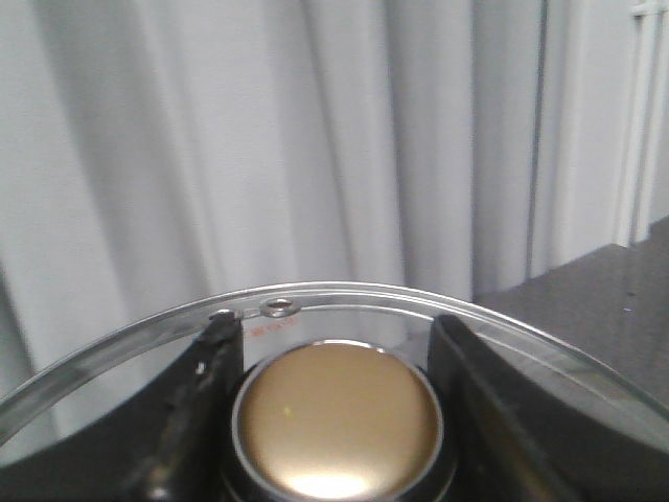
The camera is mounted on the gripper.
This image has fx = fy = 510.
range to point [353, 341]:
10.6 centimetres.
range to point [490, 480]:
7.9 centimetres.
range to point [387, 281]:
61.4 centimetres.
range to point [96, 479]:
6.1 centimetres.
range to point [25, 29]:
34.8 centimetres.
